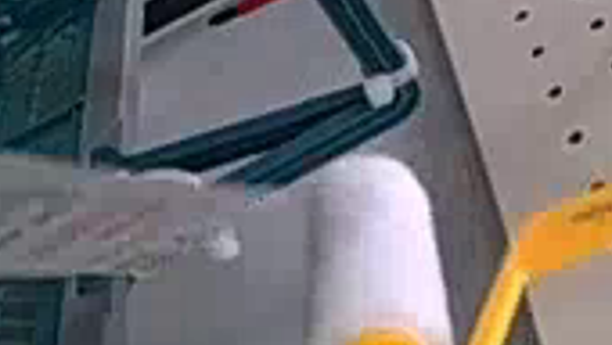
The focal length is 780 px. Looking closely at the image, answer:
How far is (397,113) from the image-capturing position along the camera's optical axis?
0.236m

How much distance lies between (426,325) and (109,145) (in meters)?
0.144

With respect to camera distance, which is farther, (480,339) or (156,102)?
(156,102)

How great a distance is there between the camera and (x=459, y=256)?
13.94 inches

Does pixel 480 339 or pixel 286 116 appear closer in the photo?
pixel 480 339

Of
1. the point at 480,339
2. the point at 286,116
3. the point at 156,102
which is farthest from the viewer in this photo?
the point at 156,102

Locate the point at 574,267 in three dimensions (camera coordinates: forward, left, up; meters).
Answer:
(0.286, -0.099, -0.035)

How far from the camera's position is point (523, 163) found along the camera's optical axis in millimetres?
327

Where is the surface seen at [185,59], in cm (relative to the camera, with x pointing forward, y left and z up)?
(58.1, 8.9, 8.4)

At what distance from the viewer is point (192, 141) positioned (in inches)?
10.58

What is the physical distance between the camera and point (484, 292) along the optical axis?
1.095 ft

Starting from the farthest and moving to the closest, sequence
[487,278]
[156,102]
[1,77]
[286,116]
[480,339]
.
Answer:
[156,102] → [1,77] → [487,278] → [286,116] → [480,339]

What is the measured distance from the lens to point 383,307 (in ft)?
0.657

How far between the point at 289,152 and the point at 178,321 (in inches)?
8.29

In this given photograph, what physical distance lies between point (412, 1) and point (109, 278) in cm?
30.2

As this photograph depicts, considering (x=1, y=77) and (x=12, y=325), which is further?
(x=1, y=77)

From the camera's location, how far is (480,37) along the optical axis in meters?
0.387

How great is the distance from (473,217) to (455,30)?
0.102 metres

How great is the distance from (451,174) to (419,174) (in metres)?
0.020

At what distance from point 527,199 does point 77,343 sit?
182 millimetres

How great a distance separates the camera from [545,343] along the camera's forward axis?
10.79 inches

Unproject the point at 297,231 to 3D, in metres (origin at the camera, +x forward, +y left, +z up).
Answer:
(0.421, 0.005, -0.032)

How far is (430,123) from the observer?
0.414m
